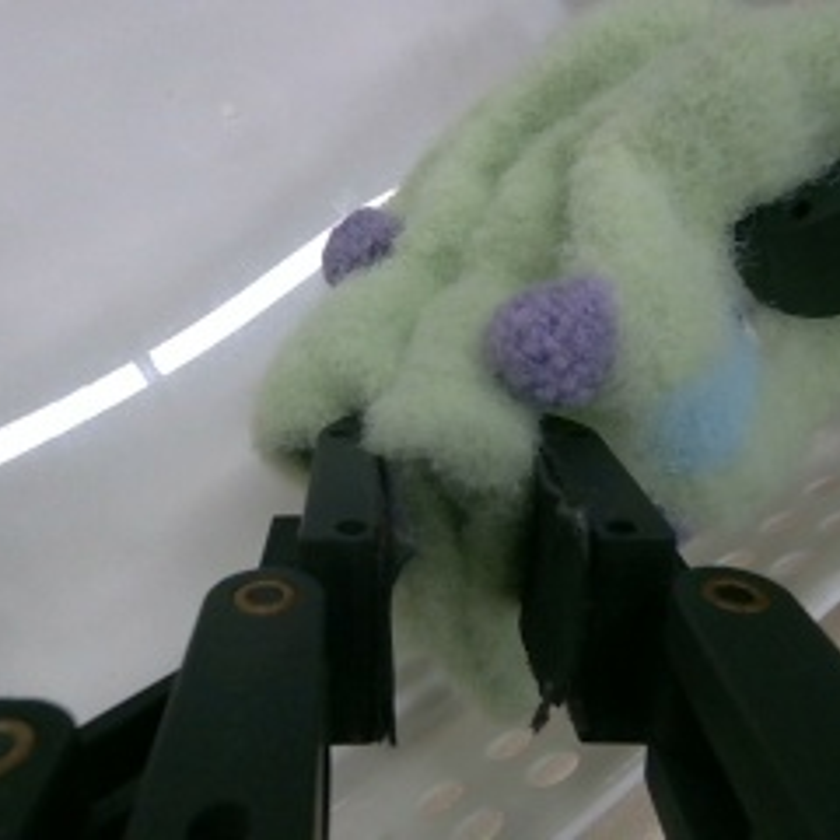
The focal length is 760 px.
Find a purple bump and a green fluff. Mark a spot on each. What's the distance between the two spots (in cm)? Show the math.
Purple bump: pixel (554, 327), depth: about 8.2 cm
Green fluff: pixel (694, 103), depth: about 8.9 cm
Gap in the image plane: about 3.3 cm
Depth gap = 8.9 - 8.2 = 0.7 cm
Distance = sqrt(gap in the image plane^2 + depth gap^2) = sqrt(3.3^2 + 0.7^2) = 3.4 cm
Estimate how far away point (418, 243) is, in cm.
9.5
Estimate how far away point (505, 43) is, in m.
0.19
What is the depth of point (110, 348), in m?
0.15
